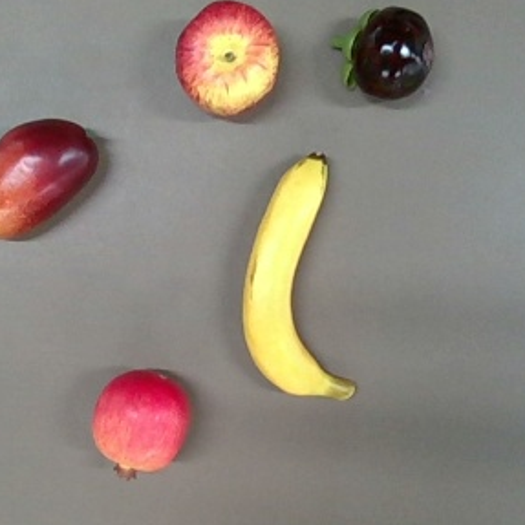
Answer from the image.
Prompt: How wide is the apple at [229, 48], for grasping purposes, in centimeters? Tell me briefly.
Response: I'd put it at 7.1 centimeters.

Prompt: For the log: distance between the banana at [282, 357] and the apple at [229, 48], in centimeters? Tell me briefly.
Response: Looks like 22.6 centimeters.

